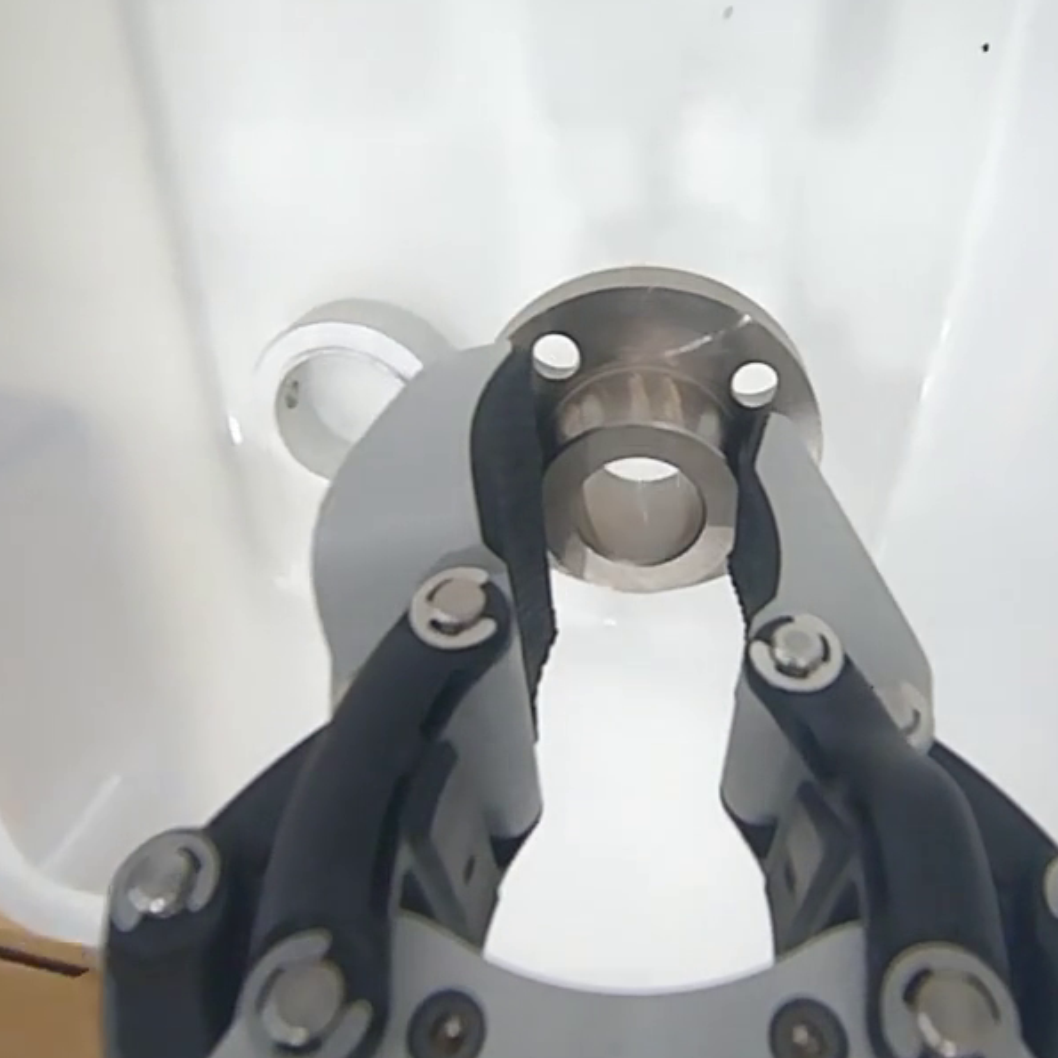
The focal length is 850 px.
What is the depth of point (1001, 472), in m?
0.199
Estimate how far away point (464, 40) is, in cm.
16.7
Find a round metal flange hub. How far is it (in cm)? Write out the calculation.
Location: (655, 368)
Edge pixels: (640, 267), (704, 579)
Size in the image = √((704 - 640)² + (579 - 267)²) = 318 px
True size ≈ 4.9 cm
Depth = focal length · true size / size in the image = 850 · 4.9 / 318 = 13.1 cm
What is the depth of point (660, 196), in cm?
17.7
